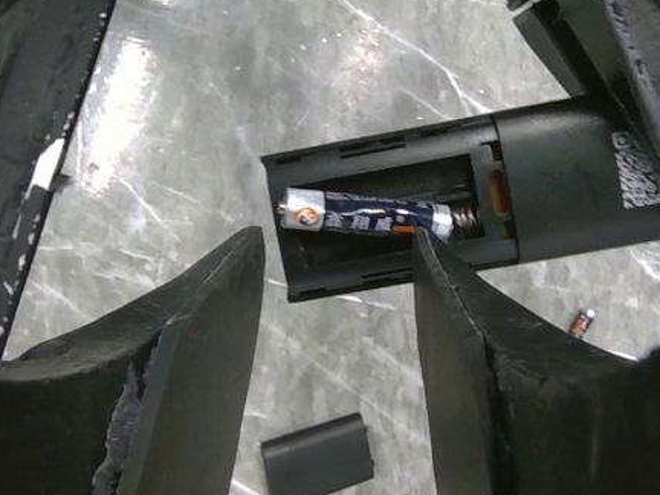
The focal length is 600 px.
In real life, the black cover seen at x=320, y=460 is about 2.4 inches long.
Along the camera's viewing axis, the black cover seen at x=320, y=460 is 13.6 inches out.
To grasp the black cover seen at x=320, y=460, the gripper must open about 1.5 inches.
